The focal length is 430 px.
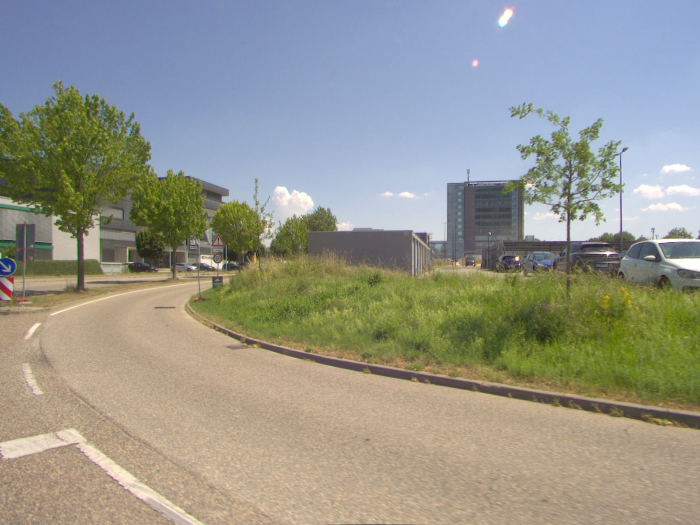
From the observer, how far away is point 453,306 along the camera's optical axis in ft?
30.5

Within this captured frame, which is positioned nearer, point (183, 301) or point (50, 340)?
point (50, 340)

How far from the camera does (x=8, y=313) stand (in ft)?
47.0

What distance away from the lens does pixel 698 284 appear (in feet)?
26.4

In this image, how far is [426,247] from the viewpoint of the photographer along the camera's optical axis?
3742 centimetres

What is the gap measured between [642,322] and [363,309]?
5.78 m

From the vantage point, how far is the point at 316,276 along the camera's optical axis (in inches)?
659

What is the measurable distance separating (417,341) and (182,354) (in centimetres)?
454

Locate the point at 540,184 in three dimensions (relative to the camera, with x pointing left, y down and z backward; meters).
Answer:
(-3.22, -1.27, -7.13)

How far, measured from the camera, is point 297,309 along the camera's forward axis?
11364 millimetres

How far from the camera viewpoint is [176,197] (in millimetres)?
34830

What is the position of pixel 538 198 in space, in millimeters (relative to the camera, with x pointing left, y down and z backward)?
(-3340, -1084, -7471)

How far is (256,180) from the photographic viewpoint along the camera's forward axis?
61.1ft

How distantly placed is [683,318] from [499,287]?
11.9 ft

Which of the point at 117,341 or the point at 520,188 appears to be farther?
the point at 117,341

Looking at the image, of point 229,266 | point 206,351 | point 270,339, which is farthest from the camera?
point 229,266

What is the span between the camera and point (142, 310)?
16.4 m

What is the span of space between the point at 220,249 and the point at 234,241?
24.5m

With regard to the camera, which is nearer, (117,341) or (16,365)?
(16,365)

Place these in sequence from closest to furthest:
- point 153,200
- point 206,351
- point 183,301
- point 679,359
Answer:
point 679,359
point 206,351
point 183,301
point 153,200

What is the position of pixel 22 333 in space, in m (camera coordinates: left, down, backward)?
(7.81, 1.64, -10.62)

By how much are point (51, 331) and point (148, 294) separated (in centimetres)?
1433

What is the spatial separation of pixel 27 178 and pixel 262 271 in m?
12.3
